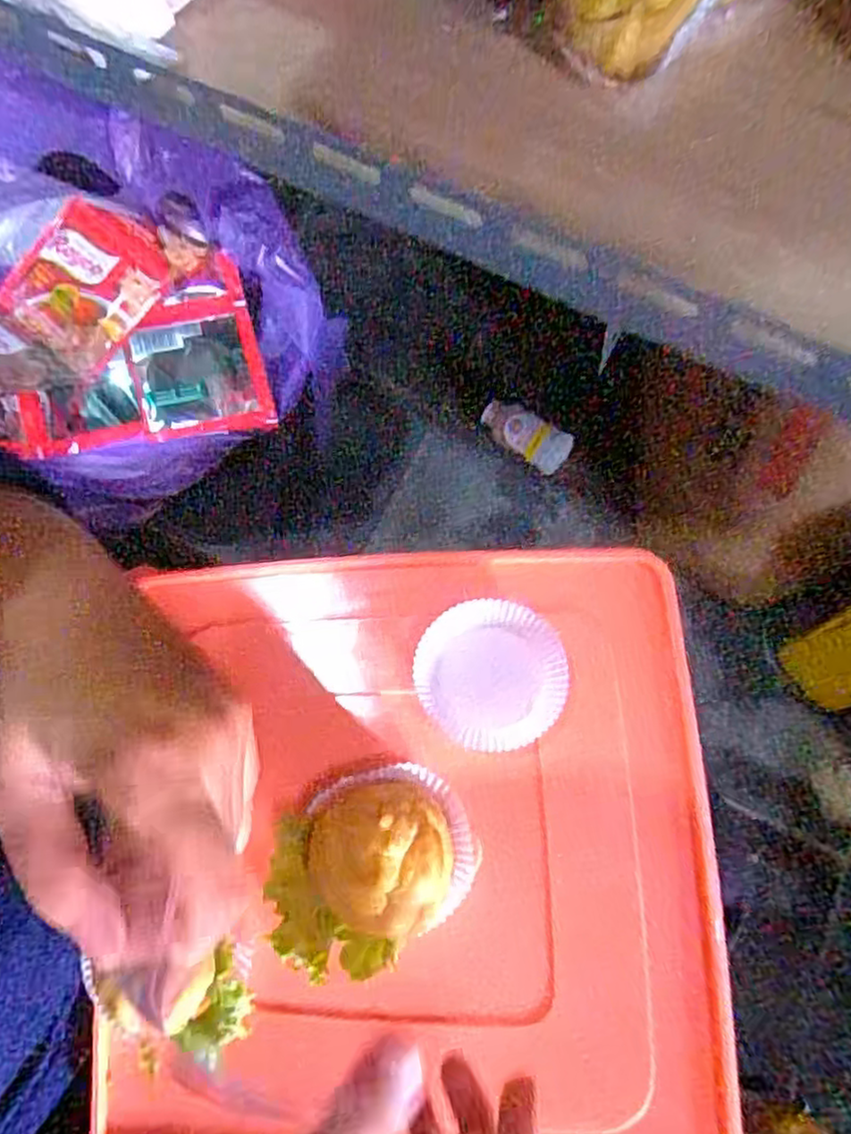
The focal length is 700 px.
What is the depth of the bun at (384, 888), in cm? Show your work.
Opposite edges: (367, 770), (367, 980)
Real span ≈ 9.6 cm
Apparent span = 980 − 770 = 210 px
Distance from the camera = focal length × real span ÷ apparent span = 700 × 9.6 ÷ 210 = 32.0 cm
